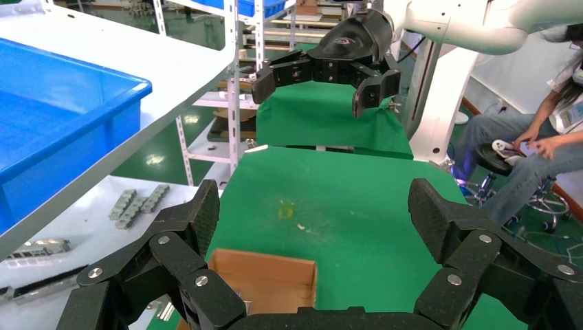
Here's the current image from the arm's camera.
Is the point at (85, 245) at less than 0.5m from the camera? Answer yes or no.
no

How far off is the point at (291, 104) from whoever took this picture, in metres?
approximately 1.33m

camera to the point at (196, 163) distance pls
Answer in metres.
approximately 2.28m

Let me know the depth of the point at (20, 222). Answer in metres.
approximately 0.25m

Quick one: depth of the point at (445, 113), in metres?
approximately 1.79m

Camera-to-point at (320, 63) range, in metres?
approximately 0.33m

